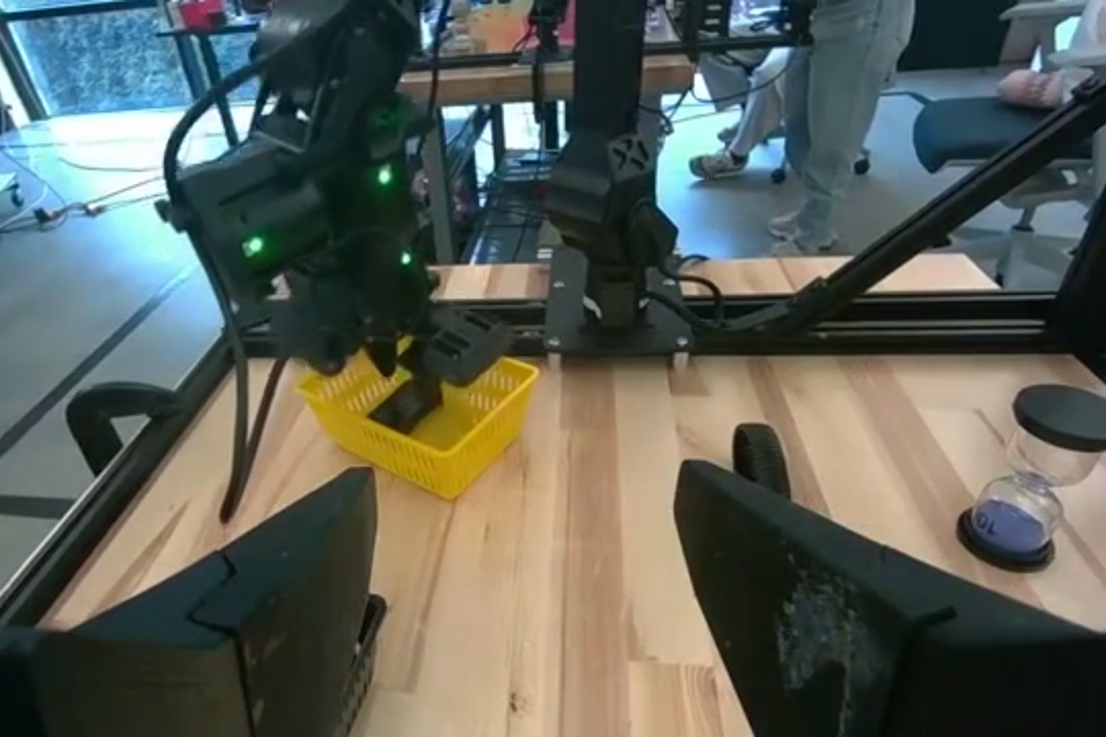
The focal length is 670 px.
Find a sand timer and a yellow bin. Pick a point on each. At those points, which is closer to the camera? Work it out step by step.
Sand timer: pixel (1068, 418), depth ≈ 32.9 cm
Yellow bin: pixel (439, 457), depth ≈ 42.8 cm
Comparison: 32.9 < 42.8
Closer to the camera: sand timer
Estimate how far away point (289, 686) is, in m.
0.069
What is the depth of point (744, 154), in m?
3.127
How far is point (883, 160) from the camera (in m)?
3.074
